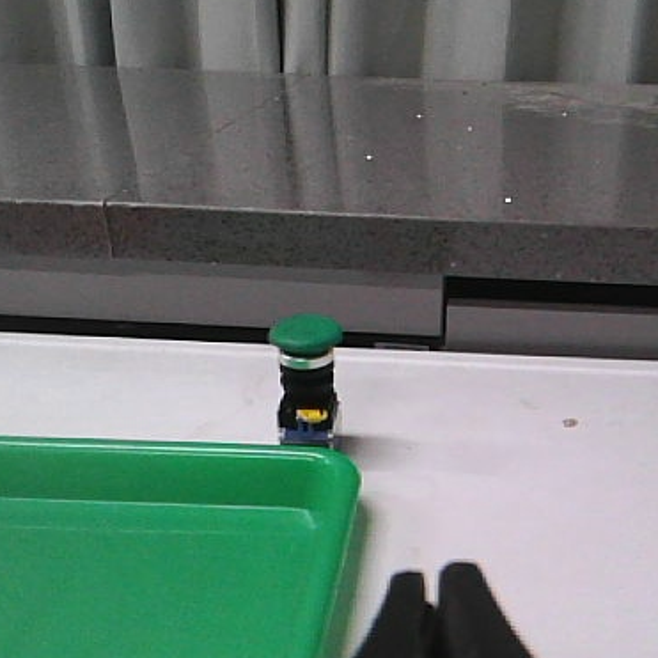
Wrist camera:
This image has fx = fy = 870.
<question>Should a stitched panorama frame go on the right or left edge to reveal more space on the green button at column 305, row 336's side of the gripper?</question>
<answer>left</answer>
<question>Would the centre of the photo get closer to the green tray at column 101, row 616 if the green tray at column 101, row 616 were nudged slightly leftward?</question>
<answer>no</answer>
